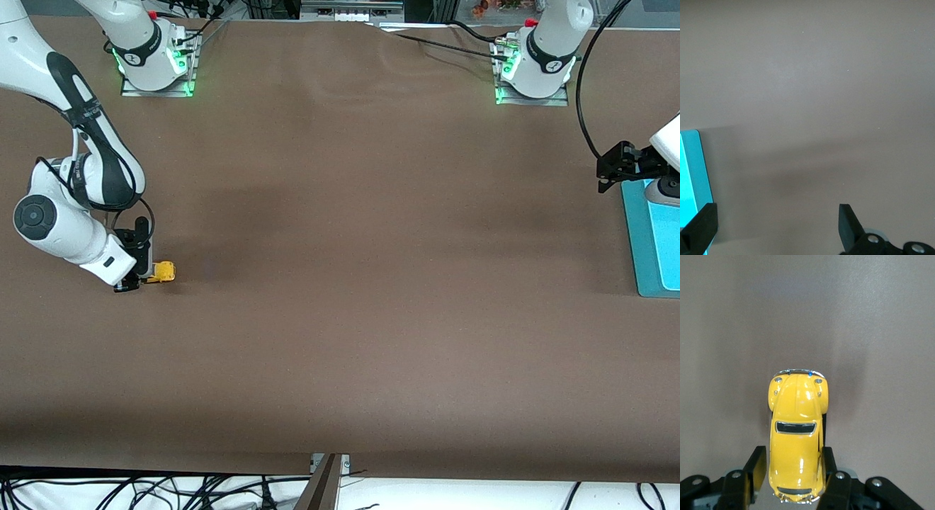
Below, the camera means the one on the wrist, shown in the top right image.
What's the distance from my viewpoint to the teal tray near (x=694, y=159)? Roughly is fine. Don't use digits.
Fifty centimetres.
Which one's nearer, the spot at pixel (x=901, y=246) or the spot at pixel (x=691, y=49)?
The spot at pixel (x=691, y=49).
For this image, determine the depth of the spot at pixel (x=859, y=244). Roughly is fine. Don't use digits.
Ten centimetres.
